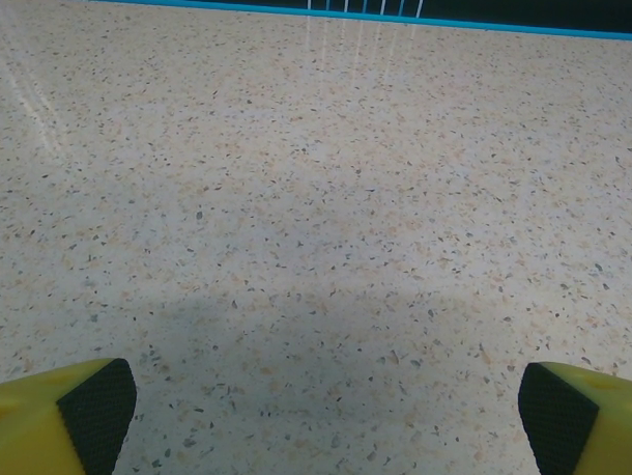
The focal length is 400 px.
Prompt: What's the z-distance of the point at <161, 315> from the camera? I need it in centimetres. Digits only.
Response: 17.9

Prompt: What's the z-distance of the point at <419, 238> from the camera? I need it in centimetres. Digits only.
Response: 21.4

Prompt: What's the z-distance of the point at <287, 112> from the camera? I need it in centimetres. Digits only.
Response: 27.6

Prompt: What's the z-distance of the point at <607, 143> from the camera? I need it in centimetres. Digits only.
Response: 27.6

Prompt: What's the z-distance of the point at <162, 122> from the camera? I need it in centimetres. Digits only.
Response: 26.2

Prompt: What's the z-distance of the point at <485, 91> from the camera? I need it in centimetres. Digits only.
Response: 30.8

